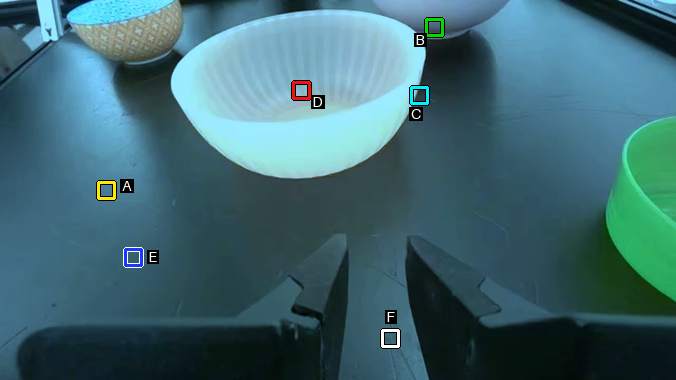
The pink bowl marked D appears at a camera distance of 30.1 cm.
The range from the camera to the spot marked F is 16.4 cm.
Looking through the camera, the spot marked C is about 31.1 cm away.
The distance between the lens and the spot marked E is 20.5 cm.
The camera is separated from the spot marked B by 35.1 cm.
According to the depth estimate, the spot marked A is 24.7 cm from the camera.
